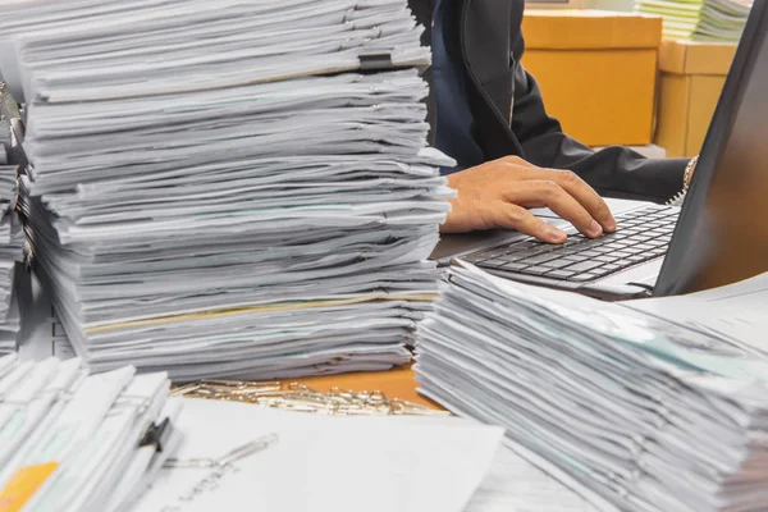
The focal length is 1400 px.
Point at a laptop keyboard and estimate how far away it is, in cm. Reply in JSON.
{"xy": [588, 251], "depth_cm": 123.8}
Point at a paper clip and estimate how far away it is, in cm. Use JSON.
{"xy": [227, 456], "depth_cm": 93.4}
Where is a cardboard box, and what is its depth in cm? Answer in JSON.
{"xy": [595, 72], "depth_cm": 280.6}
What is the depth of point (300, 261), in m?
1.06
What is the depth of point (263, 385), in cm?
105.1
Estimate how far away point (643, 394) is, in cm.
88.2
